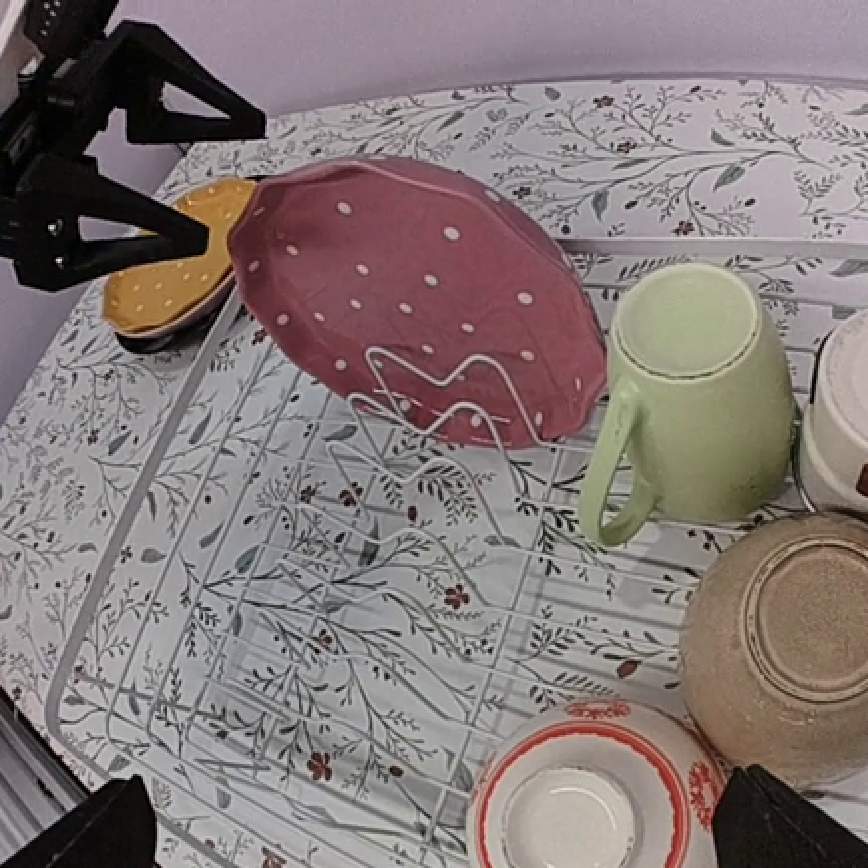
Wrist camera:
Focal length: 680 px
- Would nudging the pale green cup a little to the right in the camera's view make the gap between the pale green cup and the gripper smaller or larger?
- Larger
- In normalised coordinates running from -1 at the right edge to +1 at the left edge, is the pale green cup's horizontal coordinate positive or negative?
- Negative
